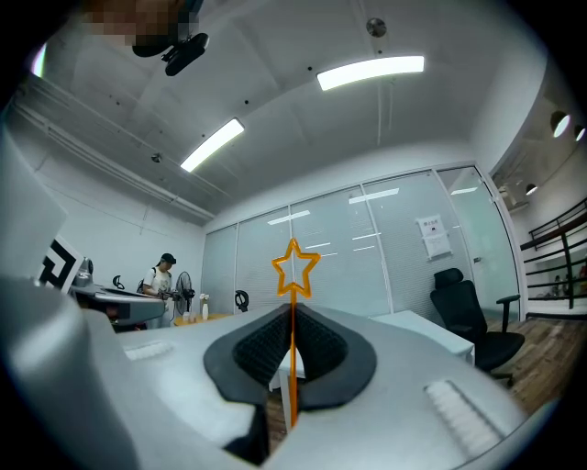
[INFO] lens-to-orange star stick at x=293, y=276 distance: 1.82 m
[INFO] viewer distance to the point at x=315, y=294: 1.63 m
